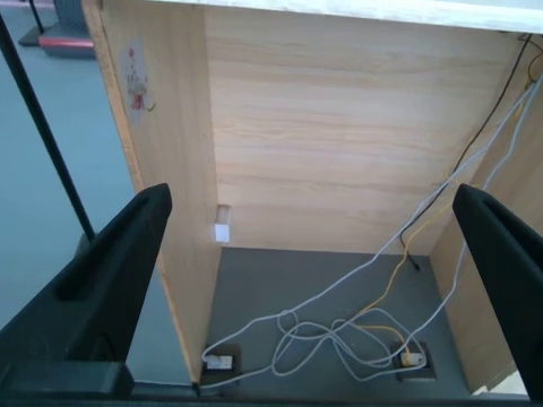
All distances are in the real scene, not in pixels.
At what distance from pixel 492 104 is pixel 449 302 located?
1.944ft

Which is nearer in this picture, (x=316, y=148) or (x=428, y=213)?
(x=316, y=148)

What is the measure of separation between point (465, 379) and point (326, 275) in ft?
1.58

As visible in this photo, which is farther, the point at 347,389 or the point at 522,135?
the point at 347,389

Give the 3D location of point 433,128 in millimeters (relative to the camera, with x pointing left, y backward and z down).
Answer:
(-407, -961, -187)

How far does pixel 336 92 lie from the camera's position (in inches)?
35.57

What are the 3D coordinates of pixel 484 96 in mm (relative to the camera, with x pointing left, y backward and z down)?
(-502, -899, -251)

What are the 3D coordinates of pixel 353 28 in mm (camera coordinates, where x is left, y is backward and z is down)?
(-171, -808, -363)

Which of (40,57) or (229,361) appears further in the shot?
(40,57)

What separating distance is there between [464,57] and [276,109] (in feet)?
1.42

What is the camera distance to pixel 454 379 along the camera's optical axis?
1.04m

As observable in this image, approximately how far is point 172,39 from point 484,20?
16.83 inches

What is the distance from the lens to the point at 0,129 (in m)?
1.64

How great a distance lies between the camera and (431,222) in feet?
3.88

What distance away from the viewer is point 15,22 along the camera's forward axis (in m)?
2.18

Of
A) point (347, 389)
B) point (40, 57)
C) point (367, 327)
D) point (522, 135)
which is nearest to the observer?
point (522, 135)

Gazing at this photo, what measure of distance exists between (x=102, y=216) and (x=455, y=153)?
48.75 inches

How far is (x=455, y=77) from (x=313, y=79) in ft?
1.06

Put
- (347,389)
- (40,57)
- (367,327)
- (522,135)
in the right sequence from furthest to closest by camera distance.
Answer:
(40,57) → (367,327) → (347,389) → (522,135)

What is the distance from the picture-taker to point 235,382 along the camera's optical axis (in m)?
1.01

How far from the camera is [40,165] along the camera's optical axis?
4.990ft

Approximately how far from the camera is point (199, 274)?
90.4cm

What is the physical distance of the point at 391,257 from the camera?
1.28 metres
